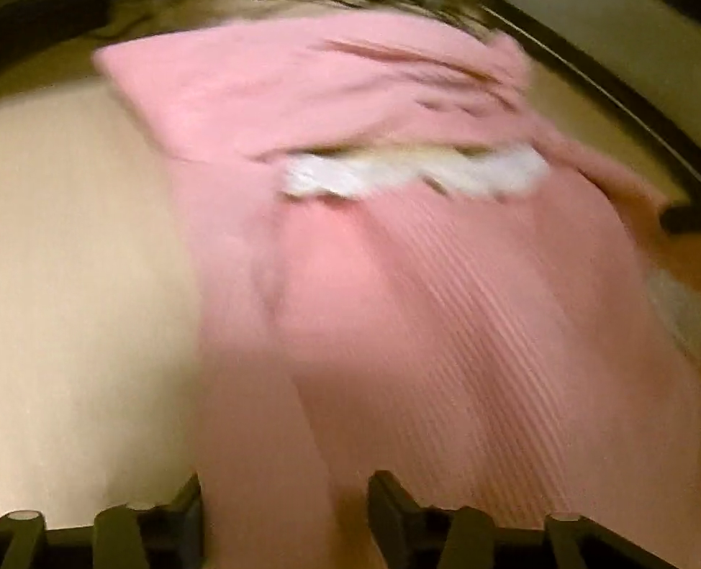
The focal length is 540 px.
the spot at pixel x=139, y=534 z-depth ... 0.08 m.
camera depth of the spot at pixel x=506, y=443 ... 0.16 m.
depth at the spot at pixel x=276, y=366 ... 0.17 m.
